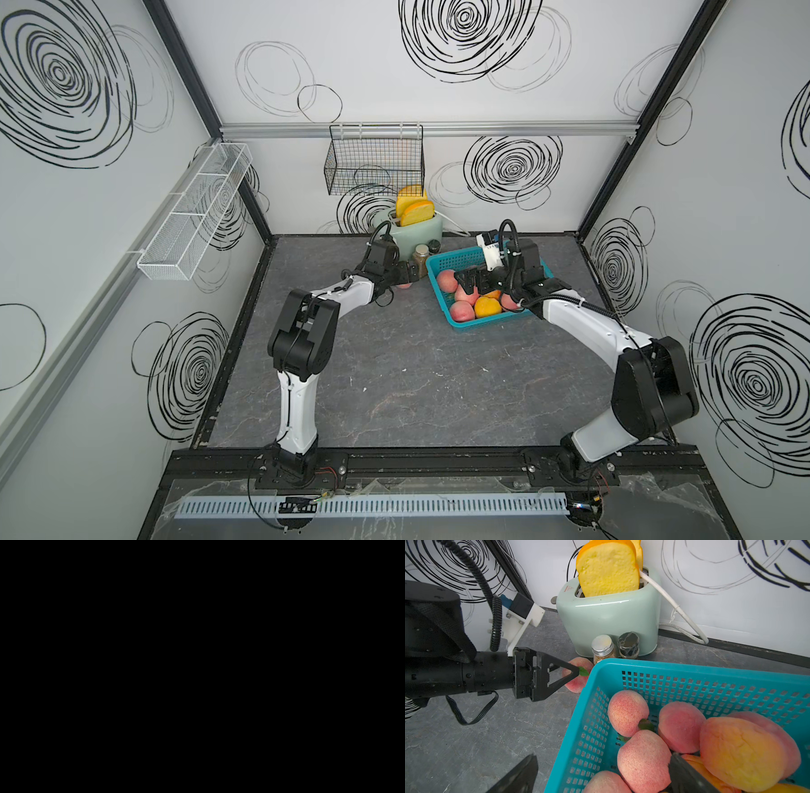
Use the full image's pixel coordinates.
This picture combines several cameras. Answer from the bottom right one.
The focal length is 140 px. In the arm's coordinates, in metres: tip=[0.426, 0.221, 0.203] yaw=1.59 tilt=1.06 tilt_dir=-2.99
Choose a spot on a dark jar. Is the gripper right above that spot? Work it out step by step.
Dark jar: at (629, 645)
Spot straight below the gripper: (625, 756)
Offset right in the image ≈ 0.023 m
Offset up in the image ≈ 0.168 m
Image right, in the arm's axes = (cos(yaw), sin(yaw)) = (cos(1.59), sin(1.59)) = (-0.019, 1.000)
Image up, in the arm's axes = (-sin(yaw), cos(yaw)) = (-1.000, -0.019)
Move = offset right * image right + offset up * image up = 0.023 * (-0.019, 1.000) + 0.168 * (-1.000, -0.019) = (-0.168, 0.020) m
Target = tip + move = (0.426, 0.221) + (-0.168, 0.020) = (0.258, 0.241) m
Length of the move = sqrt((-0.168)^2 + 0.020^2) = 0.169 m
Lined up (within 0.02 m)? 0.169 >= 0.02, so no
